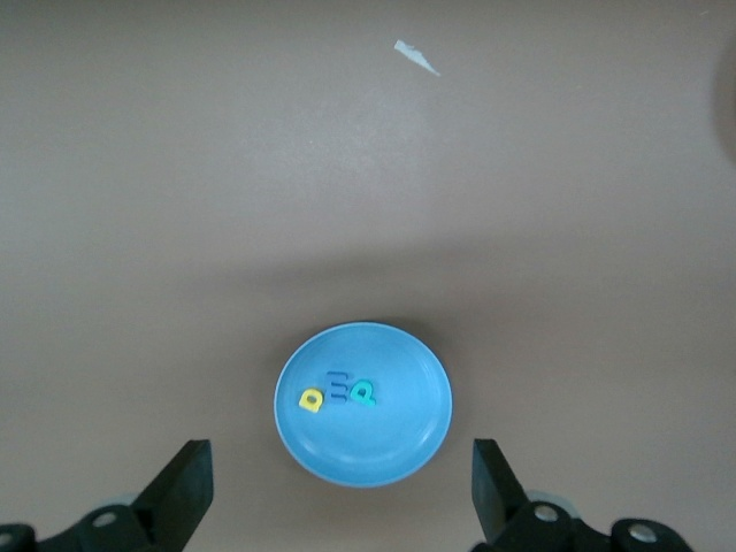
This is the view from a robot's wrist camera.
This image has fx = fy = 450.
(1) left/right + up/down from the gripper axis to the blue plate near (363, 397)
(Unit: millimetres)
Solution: Shift 1 mm right and 99 mm down.
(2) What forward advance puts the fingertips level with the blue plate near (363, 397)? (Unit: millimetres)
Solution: Approximately 332 mm.
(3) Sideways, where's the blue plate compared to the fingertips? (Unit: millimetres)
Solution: It comes to 1 mm right.
